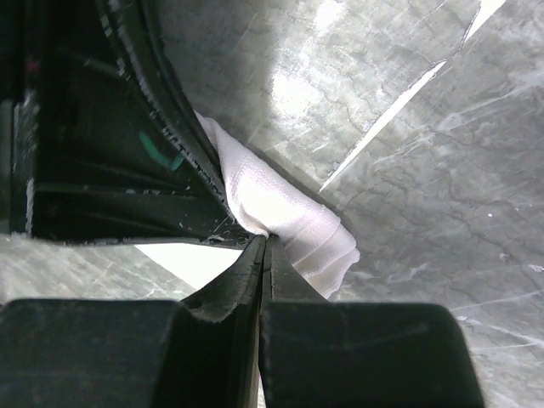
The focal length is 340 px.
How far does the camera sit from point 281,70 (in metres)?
0.122

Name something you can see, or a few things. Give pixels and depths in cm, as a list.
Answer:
- layered napkin [285,208]: 13.8 cm

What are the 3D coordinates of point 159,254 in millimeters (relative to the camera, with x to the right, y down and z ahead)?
(-70, 31, 195)

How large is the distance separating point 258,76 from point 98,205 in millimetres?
74

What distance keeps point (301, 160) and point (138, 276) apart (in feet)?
0.477

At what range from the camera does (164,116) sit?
0.325 feet

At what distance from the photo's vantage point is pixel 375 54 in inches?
4.29

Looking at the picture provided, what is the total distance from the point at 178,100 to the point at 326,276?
9.5 centimetres

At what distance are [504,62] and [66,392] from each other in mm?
124

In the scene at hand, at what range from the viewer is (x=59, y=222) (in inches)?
4.26

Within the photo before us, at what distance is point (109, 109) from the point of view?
0.097 metres

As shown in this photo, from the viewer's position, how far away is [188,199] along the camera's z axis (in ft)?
0.408

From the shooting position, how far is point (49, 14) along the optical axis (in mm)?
72

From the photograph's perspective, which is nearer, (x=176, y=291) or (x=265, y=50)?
(x=265, y=50)

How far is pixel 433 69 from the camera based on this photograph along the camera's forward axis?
0.105 metres

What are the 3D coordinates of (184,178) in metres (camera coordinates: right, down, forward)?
(-0.033, -0.009, 0.119)

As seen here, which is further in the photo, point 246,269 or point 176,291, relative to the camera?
point 176,291

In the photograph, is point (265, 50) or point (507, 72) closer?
point (507, 72)
